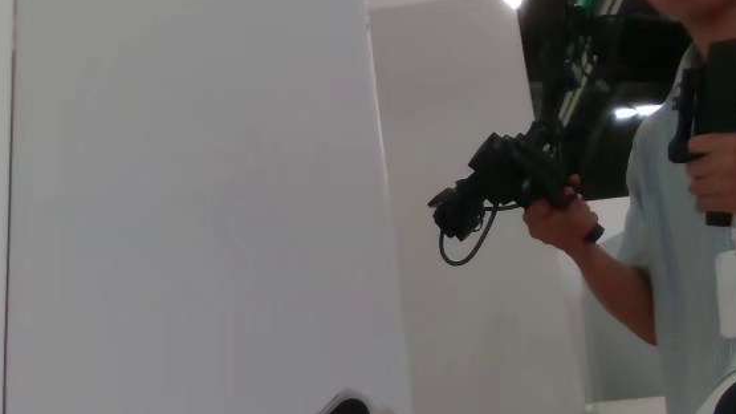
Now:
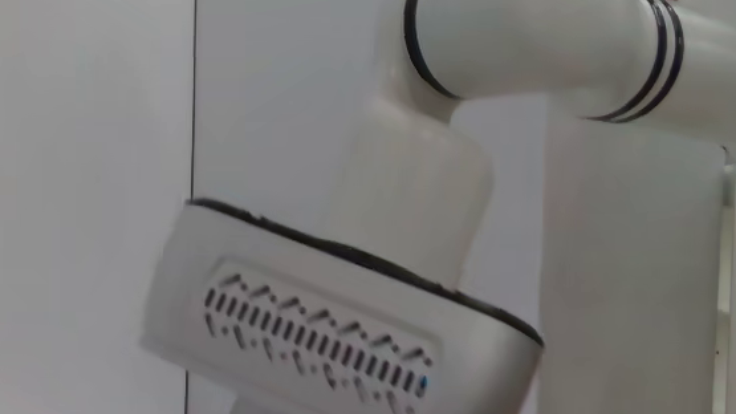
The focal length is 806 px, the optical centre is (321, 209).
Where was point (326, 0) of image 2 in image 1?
[160, 272]
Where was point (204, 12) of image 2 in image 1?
[18, 295]
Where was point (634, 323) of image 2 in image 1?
out of view
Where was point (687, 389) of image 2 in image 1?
out of view
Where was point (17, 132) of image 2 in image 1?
out of view
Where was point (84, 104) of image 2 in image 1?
out of view
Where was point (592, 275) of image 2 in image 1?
out of view
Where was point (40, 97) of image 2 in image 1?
out of view
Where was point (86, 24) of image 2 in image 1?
out of view
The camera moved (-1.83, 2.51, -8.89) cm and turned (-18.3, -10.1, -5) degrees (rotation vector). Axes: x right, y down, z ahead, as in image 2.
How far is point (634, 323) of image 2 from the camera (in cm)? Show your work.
Same point in image 1: out of view, so can't triangulate
Depth ≈ 188.7 cm
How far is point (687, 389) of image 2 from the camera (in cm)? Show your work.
Same point in image 1: out of view, so can't triangulate
Depth ≈ 189.9 cm
